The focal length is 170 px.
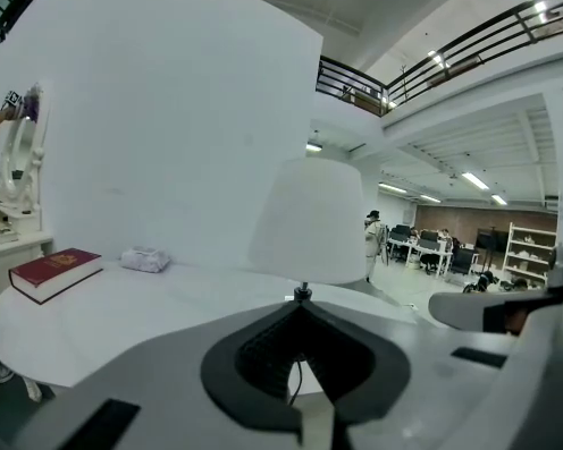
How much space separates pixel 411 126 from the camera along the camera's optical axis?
187.6 cm

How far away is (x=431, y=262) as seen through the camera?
4070 millimetres

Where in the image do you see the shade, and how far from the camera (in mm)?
(305, 222), 234 mm

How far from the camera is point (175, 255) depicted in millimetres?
653

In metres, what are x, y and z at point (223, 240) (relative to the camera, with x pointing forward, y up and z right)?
(0.690, -0.066, -0.240)

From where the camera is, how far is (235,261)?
0.713 metres

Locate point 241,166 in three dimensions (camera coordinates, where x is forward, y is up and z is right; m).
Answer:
(0.665, 0.238, -0.165)

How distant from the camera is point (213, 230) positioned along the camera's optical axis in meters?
0.676

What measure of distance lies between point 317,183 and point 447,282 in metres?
5.442

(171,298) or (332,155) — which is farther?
(332,155)

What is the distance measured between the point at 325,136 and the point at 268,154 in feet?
9.887

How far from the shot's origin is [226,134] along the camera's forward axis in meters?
0.633

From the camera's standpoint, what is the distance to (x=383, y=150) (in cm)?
281.0

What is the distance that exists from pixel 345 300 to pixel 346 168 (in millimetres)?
503

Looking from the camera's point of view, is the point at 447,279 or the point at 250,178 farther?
the point at 447,279

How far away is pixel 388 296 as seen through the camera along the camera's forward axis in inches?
95.57

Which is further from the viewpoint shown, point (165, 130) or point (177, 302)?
point (165, 130)

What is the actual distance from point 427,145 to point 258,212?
11.815 feet
